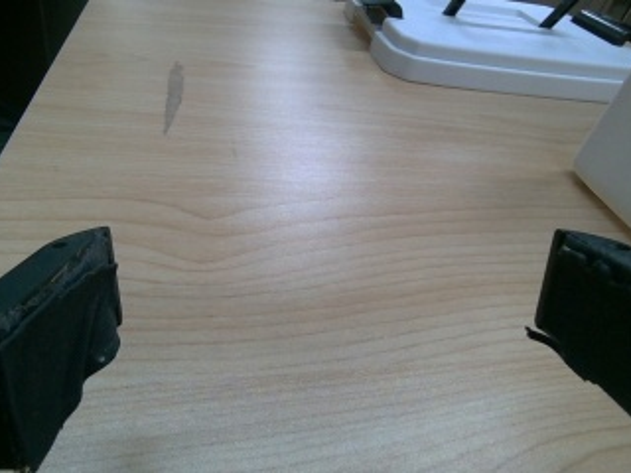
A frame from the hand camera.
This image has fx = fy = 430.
**what is the distance from camera to the spot at pixel (261,156) minus the distance to the spot at pixel (140,324)
Report lengths in centimetres. Just the number.**
8.8

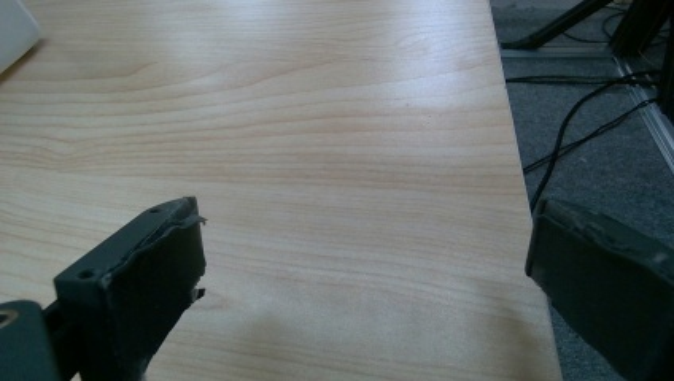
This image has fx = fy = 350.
**what is the distance from camera to the spot at pixel (205,24) minus the distance to the spot at pixel (42,291)
Report lengths in centimetres. Just the number.**
10.4

